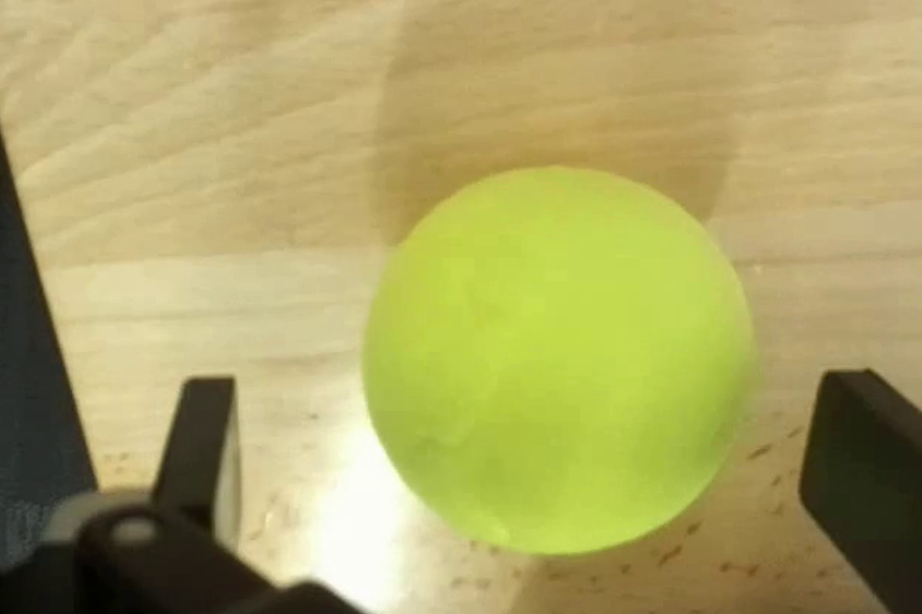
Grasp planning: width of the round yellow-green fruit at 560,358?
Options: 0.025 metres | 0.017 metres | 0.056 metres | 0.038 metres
0.056 metres
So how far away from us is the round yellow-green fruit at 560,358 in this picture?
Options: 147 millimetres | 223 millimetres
147 millimetres
